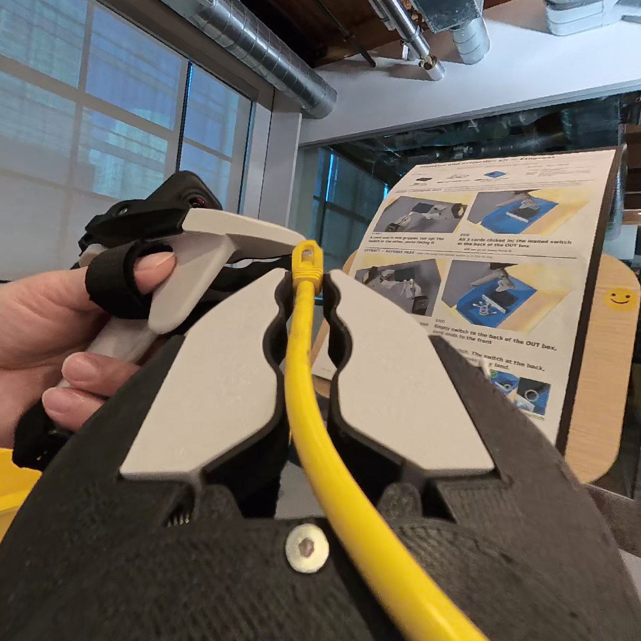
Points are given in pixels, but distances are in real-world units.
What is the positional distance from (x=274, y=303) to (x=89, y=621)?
75 mm

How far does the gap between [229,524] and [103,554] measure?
1.9 centimetres

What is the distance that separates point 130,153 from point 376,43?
2.332 meters

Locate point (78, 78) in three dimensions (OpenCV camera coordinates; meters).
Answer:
(-1.697, -1.707, 2.403)

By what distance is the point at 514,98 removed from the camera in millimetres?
2448

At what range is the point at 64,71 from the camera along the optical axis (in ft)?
7.662

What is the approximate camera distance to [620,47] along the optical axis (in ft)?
6.902

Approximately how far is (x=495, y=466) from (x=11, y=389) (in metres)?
0.199

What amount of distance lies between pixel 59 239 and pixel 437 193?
2841 millimetres

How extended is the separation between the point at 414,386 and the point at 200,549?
0.050 meters

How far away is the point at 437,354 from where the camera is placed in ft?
0.296

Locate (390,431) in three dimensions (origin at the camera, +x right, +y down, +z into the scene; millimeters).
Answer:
(14, 21, 73)

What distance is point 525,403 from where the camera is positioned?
36.8 cm

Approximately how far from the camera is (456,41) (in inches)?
94.91

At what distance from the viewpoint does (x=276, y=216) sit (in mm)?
3619

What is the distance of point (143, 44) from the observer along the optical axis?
267.7cm

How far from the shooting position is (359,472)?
75 millimetres

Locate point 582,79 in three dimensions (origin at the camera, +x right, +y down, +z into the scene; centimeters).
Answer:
(164.5, -152.3, 221.8)
